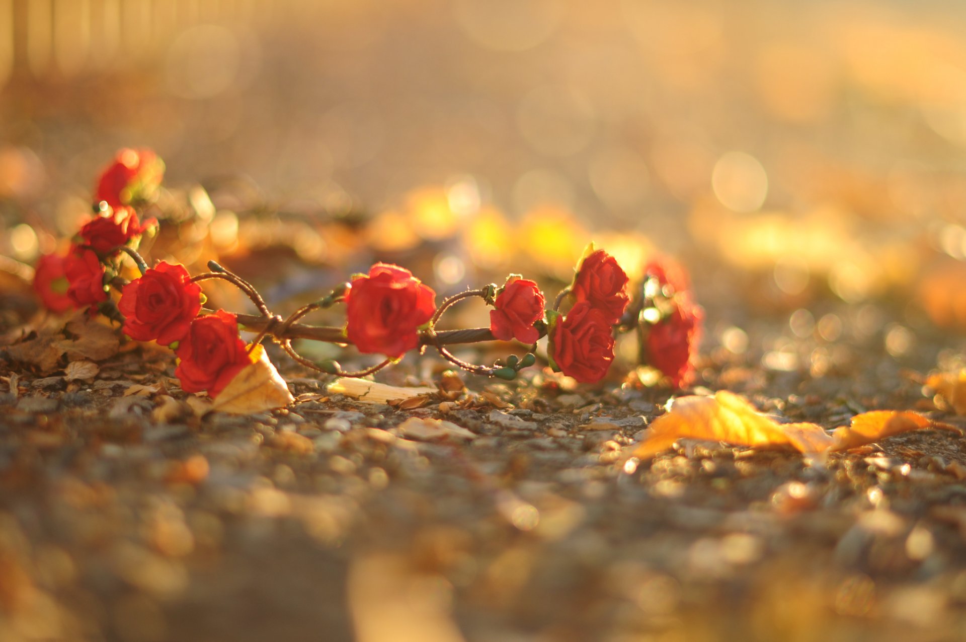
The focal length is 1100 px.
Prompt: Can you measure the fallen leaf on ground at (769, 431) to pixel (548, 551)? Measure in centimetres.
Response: 8.5 centimetres.

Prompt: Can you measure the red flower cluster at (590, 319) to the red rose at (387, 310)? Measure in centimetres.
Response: 6.2 centimetres.

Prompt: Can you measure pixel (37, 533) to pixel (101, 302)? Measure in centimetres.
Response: 10.2 centimetres.

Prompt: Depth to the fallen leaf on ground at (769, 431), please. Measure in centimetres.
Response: 29.5 centimetres.

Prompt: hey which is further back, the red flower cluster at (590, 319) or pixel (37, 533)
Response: The red flower cluster at (590, 319).

